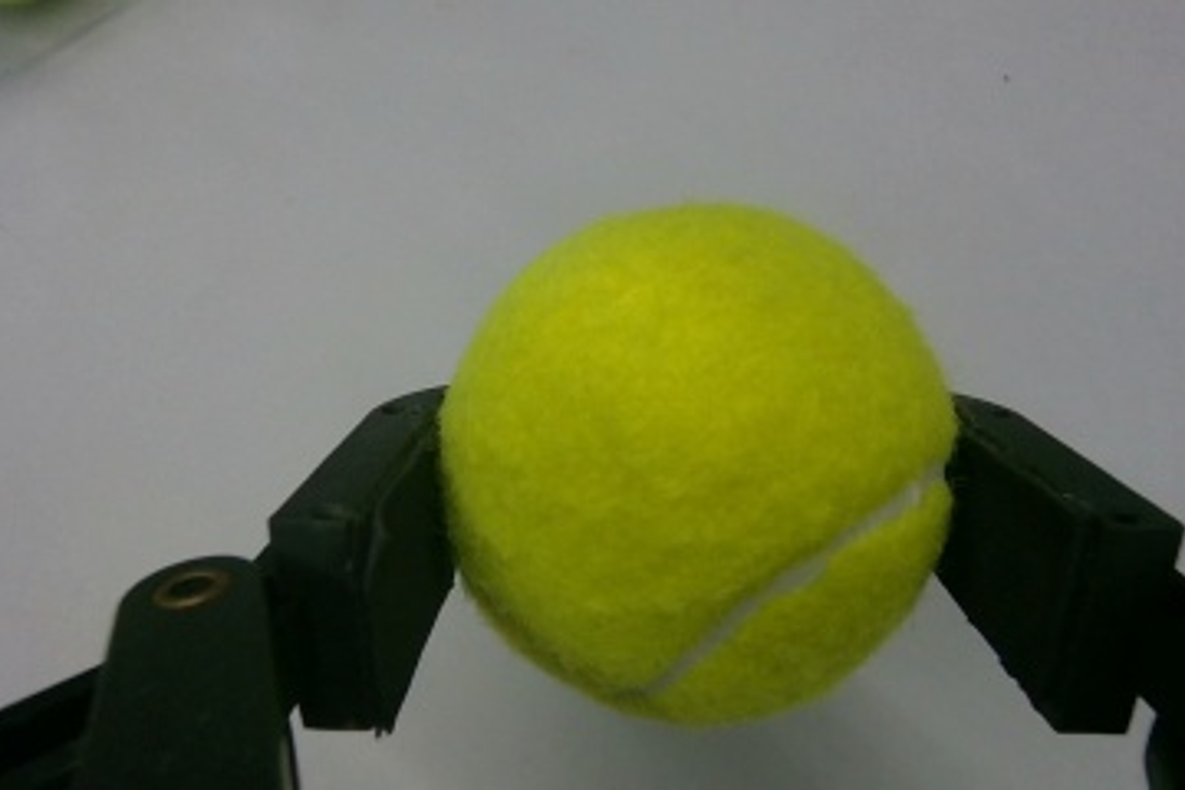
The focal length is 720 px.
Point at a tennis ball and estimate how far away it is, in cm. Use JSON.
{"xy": [699, 419], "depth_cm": 7.1}
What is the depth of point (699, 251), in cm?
7.9
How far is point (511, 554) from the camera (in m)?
0.078
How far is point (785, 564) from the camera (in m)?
0.073
